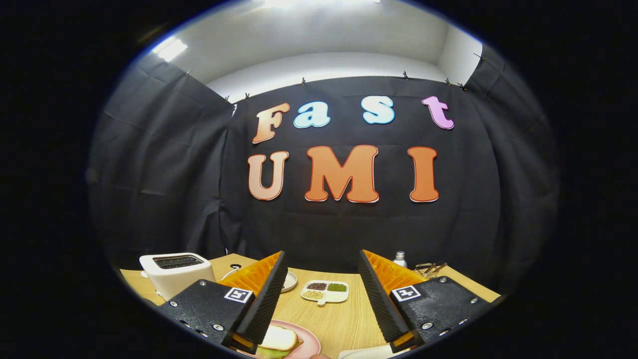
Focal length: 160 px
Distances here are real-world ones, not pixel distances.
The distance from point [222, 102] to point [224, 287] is 169 cm.
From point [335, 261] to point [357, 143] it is 73 cm.
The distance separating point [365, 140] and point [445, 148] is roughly 46 cm.
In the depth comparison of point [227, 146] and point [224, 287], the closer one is point [224, 287].
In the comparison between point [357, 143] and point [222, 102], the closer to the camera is point [357, 143].
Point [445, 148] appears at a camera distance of 69 cm.
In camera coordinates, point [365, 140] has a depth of 83 cm.
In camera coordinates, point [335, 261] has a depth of 77 cm.
